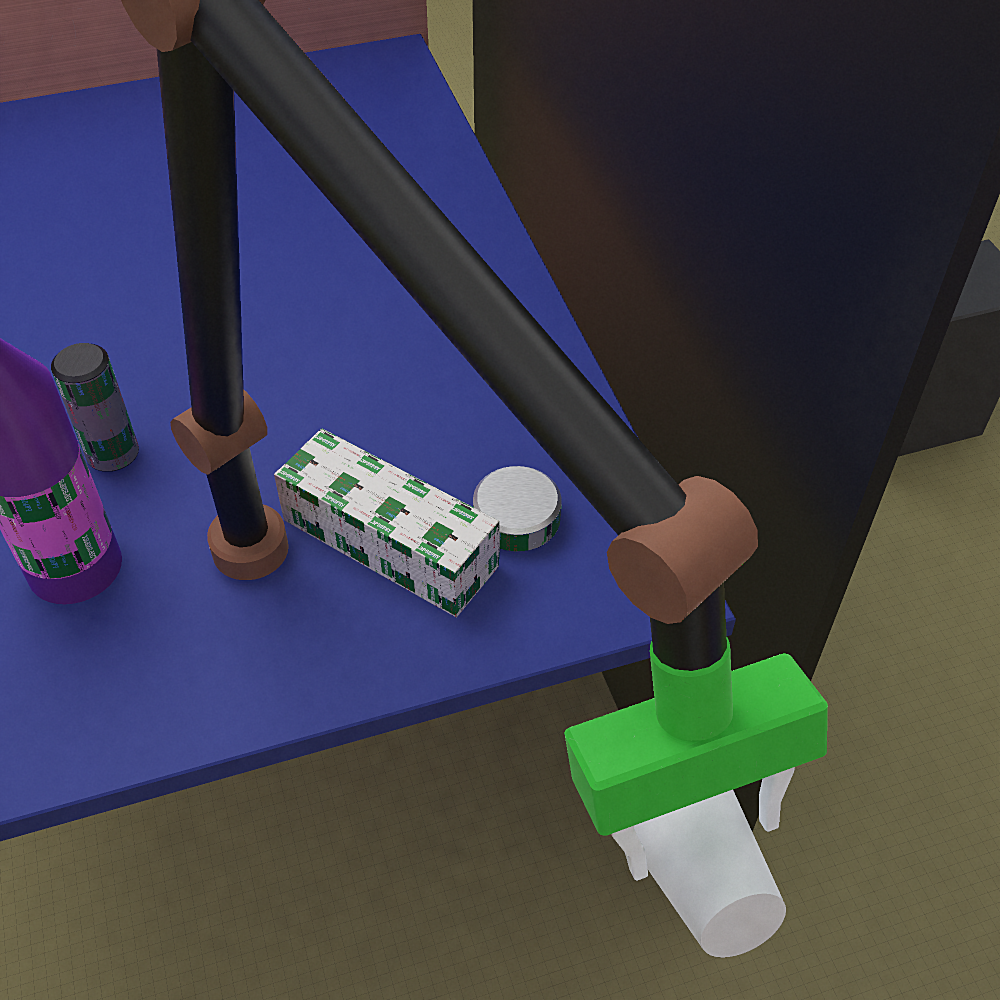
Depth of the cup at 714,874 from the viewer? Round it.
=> The cup at 714,874 sits about 75 cm away.
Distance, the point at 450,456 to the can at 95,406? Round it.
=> Approximately 35 cm.
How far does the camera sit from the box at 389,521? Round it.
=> 109 cm or so.
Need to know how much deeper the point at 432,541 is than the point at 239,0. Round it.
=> Depth difference is 44 cm.
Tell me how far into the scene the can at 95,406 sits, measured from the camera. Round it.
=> It's roughly 114 cm from the lens.
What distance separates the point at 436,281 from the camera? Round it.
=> Roughly 63 cm from the viewpoint.
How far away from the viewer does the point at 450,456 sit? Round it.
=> It's roughly 123 cm from the lens.
